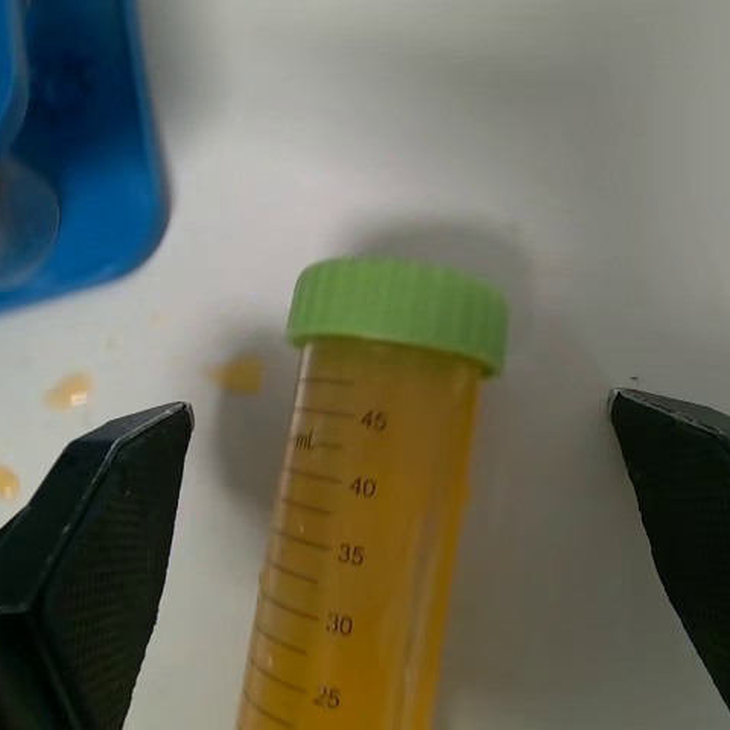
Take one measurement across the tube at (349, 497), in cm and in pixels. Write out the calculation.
Physical size ≈ 2.9 cm
Edges: (278, 489), (462, 512)
Size in pixels = √((462 − 278)² + (512 − 489)²) = 185 px
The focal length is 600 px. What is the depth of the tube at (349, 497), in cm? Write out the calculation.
Depth = focal length × physical size / size in pixels = 600 × 2.9 / 185 = 9.4 cm
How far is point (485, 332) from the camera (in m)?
0.092
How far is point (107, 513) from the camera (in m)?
0.069
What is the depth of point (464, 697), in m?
0.096
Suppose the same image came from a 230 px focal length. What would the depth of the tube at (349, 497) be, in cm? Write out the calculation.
Depth = focal length × physical size / size in pixels = 230 × 2.9 / 185 = 3.6 cm
